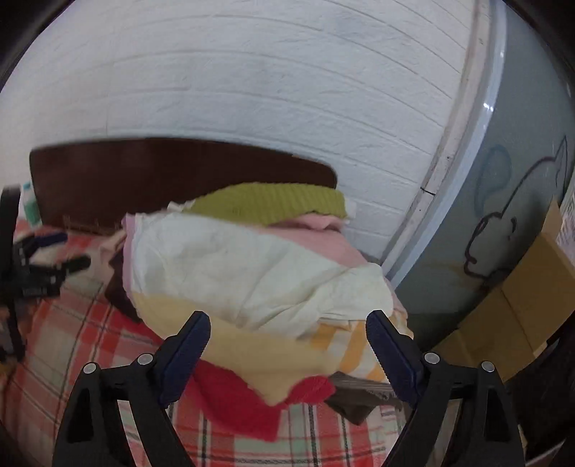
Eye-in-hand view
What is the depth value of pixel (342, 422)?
26.0 cm.

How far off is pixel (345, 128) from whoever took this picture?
36.6 cm.

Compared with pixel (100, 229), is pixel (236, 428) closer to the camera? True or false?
True.

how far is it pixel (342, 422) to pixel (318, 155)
47.2 cm.

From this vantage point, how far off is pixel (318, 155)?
39.9 cm.

